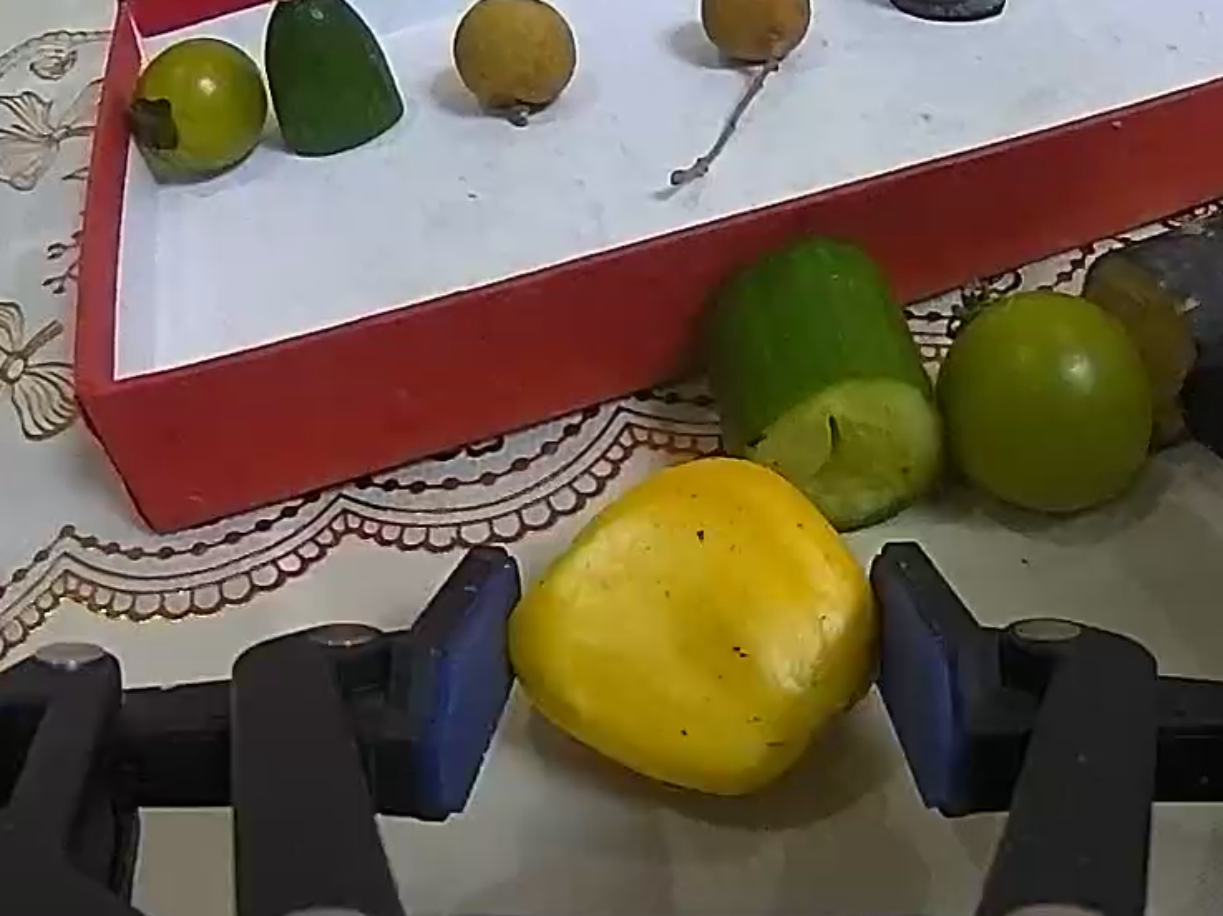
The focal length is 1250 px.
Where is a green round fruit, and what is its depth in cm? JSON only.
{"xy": [1049, 405], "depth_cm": 18.1}
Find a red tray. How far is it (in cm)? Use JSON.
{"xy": [422, 375], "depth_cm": 20.4}
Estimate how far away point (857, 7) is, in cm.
34.0
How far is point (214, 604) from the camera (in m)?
0.193
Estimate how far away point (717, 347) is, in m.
0.203
